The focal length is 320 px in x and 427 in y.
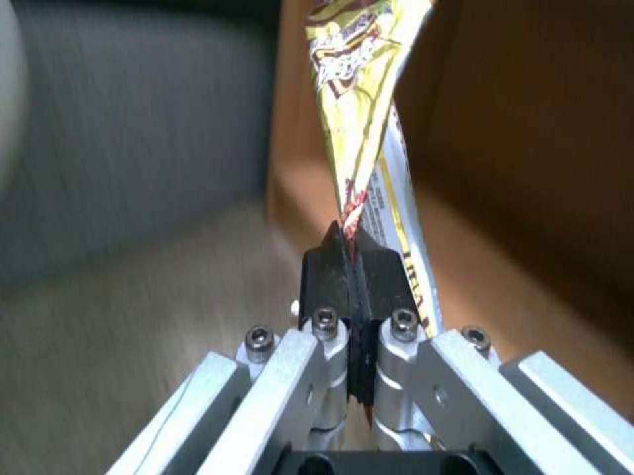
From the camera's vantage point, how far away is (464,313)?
294 mm

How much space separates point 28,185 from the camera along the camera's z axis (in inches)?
10.64

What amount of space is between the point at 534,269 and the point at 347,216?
33.7 cm

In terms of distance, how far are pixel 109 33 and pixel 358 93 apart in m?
0.251

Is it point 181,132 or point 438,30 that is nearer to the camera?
point 181,132

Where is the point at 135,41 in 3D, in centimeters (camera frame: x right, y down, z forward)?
(-15.8, -12.9, 27.8)

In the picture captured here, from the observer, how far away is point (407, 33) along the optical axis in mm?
119

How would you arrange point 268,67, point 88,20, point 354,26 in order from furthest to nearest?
point 268,67, point 88,20, point 354,26

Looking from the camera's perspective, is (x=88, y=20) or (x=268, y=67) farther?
(x=268, y=67)

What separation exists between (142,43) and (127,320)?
0.192 m

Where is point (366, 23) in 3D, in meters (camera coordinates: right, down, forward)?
(0.020, -0.065, 0.128)

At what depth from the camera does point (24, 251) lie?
0.954ft

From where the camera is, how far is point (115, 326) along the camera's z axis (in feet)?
0.983

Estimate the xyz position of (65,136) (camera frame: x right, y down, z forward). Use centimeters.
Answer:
(-21.4, -6.6, 27.1)

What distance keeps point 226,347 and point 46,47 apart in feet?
0.758

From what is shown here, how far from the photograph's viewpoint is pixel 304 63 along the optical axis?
369mm

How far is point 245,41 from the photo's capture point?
349 millimetres

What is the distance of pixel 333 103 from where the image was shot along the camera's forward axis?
125 millimetres

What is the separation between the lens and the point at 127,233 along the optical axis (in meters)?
0.345

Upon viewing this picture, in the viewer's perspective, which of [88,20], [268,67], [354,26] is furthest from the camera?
[268,67]

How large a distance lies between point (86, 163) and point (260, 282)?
0.188m

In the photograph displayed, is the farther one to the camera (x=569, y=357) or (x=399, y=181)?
(x=569, y=357)

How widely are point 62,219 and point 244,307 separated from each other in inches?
7.10
